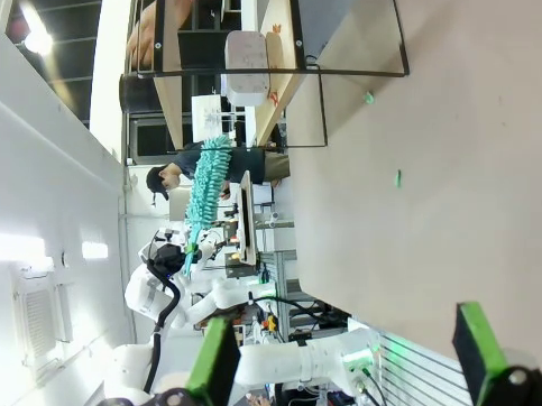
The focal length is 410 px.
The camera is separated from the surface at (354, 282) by 796 millimeters.
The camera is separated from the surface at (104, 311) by 4432 millimeters.
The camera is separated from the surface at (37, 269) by 2956 millimeters.
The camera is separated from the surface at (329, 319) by 2484 millimeters.
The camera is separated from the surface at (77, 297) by 3739 millimeters.
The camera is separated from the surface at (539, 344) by 313 millimeters.
